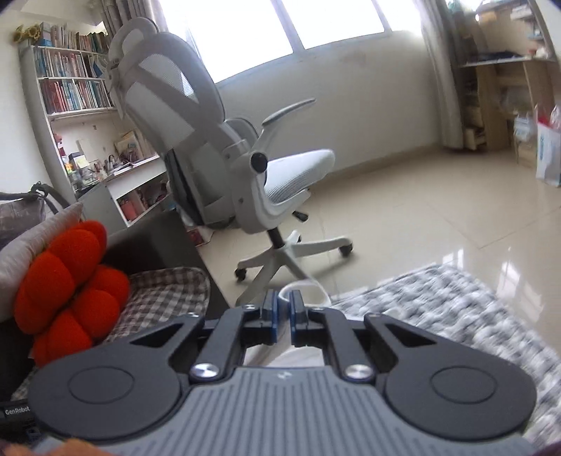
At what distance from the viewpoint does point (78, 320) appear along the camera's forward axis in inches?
16.68

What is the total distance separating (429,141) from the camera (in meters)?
1.866

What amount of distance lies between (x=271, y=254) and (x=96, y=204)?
2.907 feet

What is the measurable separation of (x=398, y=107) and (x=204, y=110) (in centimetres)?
179.6

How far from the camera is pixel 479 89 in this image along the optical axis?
1309 millimetres

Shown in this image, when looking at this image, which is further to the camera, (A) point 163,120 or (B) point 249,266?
(B) point 249,266

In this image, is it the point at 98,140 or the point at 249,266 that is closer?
the point at 249,266

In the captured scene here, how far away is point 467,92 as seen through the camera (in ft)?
4.803

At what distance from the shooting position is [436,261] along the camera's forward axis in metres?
0.865

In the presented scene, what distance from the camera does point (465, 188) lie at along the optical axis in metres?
1.225

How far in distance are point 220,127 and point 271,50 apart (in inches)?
62.89

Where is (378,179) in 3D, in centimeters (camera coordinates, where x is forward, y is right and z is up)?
(180.2, 70.9, 39.1)

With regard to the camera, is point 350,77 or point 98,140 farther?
point 350,77

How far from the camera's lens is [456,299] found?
0.250 meters

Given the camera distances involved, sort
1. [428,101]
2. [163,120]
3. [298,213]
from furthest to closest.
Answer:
1. [428,101]
2. [298,213]
3. [163,120]

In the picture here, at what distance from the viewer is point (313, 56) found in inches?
66.44

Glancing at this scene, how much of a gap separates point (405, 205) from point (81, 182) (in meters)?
1.802

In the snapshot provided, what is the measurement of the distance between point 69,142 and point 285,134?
160.5 centimetres

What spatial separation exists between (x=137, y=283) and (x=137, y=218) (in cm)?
101.6

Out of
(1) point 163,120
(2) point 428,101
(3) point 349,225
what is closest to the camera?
(1) point 163,120

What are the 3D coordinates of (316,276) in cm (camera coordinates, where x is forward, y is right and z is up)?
(108.8, 14.5, -18.7)

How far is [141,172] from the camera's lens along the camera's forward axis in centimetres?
127.6

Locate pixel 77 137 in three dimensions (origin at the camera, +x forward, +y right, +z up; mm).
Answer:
(1239, -1351, 629)
